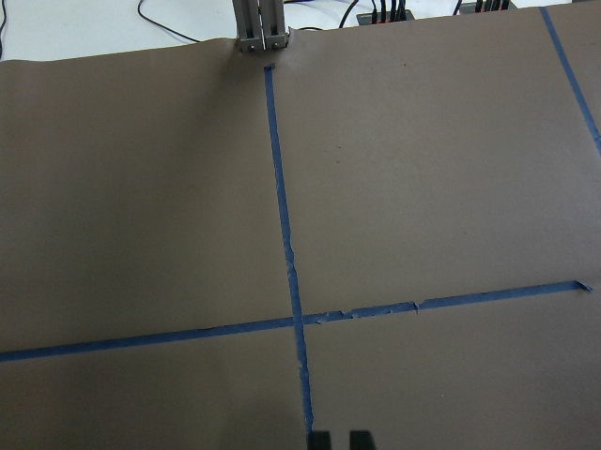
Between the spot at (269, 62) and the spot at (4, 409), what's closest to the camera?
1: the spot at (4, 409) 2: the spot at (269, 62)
1
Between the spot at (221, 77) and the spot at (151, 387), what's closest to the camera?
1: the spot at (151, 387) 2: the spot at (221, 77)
1
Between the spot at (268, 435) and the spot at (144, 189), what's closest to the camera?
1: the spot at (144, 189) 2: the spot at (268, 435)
2
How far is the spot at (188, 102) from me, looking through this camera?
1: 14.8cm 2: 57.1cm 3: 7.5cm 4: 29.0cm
2
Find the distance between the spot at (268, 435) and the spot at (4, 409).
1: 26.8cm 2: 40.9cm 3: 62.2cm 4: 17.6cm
1
